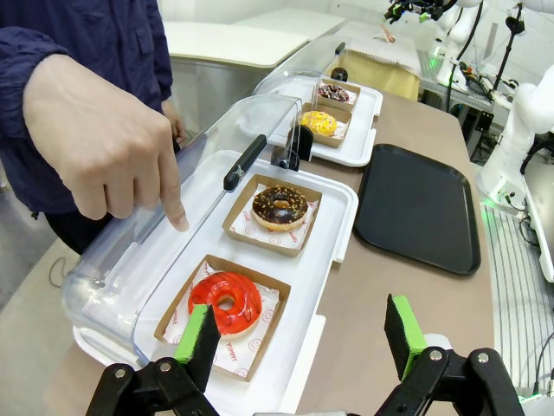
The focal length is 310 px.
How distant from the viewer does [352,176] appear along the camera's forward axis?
2.138 feet

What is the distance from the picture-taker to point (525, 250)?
74.2 centimetres

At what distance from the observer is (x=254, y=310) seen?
15.11 inches

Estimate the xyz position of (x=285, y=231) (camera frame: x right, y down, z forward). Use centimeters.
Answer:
(1.4, 3.2, 51.9)

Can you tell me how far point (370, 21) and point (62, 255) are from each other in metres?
2.743

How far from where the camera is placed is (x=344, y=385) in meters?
0.355

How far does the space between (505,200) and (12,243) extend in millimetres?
2282

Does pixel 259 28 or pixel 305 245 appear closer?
pixel 305 245

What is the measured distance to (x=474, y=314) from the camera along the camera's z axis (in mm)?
437

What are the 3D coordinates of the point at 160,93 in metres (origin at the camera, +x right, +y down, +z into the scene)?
(-0.242, -0.249, 0.592)

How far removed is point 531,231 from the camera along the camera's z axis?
804mm

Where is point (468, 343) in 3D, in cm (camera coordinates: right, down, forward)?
(30.1, 20.5, 39.8)

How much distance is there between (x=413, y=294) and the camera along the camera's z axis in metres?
0.461

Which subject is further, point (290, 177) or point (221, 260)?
point (290, 177)

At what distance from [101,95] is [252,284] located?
302 mm

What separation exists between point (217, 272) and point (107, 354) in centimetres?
19.6

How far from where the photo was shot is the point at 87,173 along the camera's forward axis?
17.4 centimetres

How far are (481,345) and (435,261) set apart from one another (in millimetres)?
175

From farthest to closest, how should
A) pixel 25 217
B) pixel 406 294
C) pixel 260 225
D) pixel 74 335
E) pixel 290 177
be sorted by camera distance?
1. pixel 25 217
2. pixel 290 177
3. pixel 260 225
4. pixel 406 294
5. pixel 74 335

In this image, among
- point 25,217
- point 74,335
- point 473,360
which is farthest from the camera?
point 25,217

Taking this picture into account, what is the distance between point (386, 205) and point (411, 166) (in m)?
0.177

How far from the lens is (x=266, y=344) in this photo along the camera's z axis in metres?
0.382
